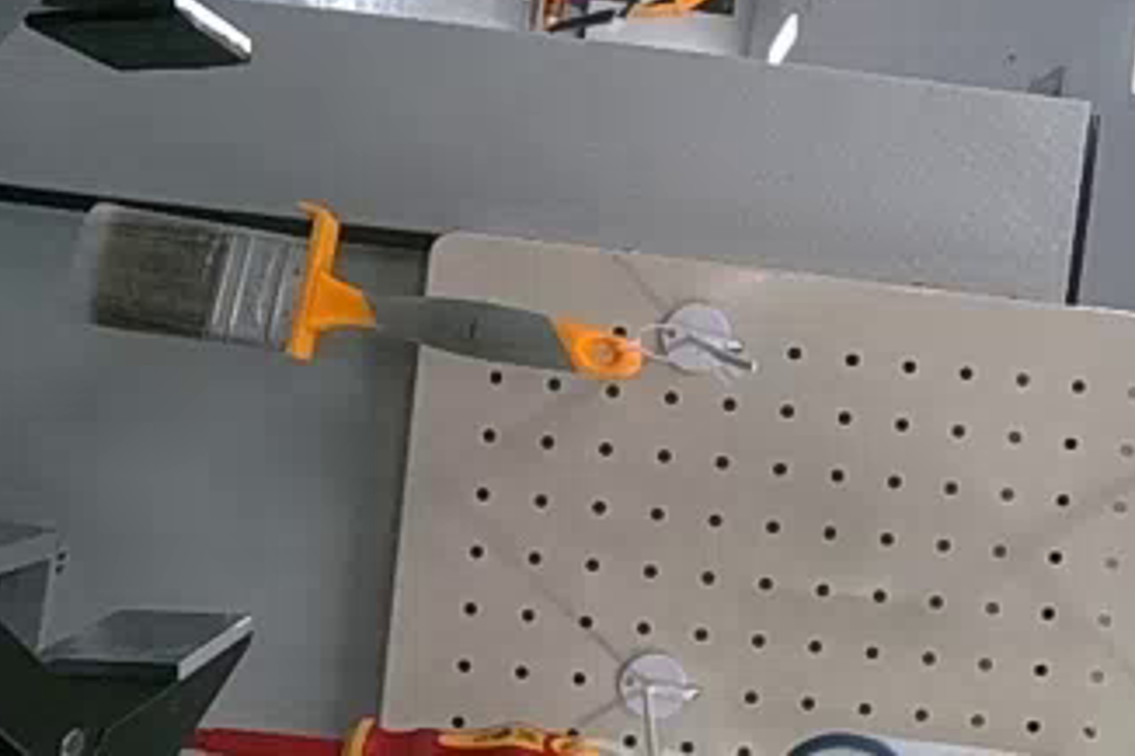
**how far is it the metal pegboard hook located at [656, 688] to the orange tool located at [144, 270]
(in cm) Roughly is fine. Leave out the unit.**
30

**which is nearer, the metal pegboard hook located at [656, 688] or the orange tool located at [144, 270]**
orange tool

